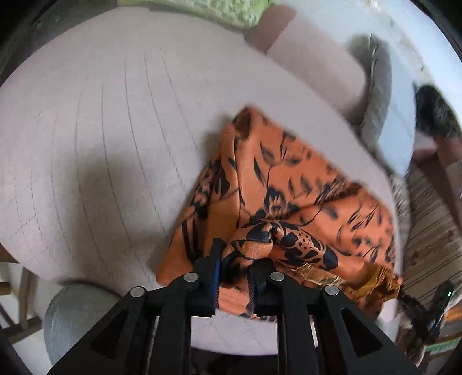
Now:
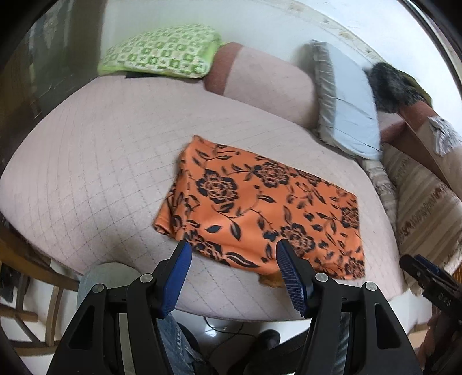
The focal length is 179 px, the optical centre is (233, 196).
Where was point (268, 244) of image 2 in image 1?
hidden
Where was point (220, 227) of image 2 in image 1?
hidden
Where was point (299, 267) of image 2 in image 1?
on the gripper
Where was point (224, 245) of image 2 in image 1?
hidden
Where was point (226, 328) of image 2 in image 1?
hidden
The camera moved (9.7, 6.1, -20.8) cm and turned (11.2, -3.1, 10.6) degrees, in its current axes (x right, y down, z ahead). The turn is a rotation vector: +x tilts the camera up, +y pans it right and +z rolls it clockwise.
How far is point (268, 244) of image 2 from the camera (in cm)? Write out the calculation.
In image 1: hidden, so can't triangulate
Estimated depth: about 33.0 cm
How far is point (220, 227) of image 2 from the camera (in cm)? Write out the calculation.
In image 1: hidden, so can't triangulate
Estimated depth: about 32.0 cm
